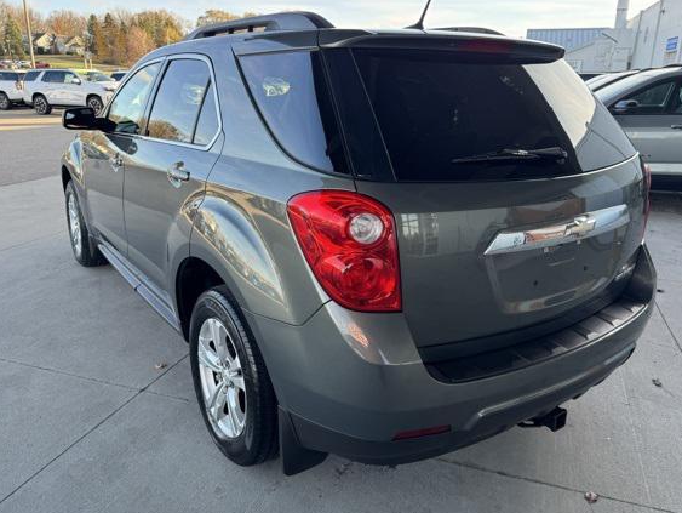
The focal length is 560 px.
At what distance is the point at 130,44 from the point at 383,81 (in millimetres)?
84609

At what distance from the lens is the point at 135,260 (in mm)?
3477

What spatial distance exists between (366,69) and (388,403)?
1.08 meters

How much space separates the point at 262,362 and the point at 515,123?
1.31m

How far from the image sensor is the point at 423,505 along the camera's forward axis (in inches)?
89.9

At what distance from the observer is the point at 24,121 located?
19.8m

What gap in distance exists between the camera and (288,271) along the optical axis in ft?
6.09

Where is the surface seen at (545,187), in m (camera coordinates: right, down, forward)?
(0.71, -0.24, 1.95)

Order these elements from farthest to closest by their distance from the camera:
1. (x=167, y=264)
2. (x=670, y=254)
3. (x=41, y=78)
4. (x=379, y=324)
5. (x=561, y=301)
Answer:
1. (x=41, y=78)
2. (x=670, y=254)
3. (x=167, y=264)
4. (x=561, y=301)
5. (x=379, y=324)

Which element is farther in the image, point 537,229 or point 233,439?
point 233,439

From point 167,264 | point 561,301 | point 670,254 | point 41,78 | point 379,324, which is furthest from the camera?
point 41,78

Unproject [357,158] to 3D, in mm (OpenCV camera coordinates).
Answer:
(53, -308, 1771)

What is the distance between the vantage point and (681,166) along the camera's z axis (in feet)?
22.4

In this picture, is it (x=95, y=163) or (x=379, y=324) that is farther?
(x=95, y=163)

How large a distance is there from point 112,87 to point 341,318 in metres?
23.2

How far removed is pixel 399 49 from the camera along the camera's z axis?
1.94 meters

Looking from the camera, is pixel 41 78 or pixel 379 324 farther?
pixel 41 78

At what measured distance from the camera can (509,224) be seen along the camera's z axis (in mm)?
1847

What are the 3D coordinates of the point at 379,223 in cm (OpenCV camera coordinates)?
(12, -10, 171)

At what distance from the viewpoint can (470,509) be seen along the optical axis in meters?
2.26

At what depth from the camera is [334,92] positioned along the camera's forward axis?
1863 mm

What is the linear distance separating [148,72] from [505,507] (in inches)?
119

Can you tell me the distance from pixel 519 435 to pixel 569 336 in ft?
2.71
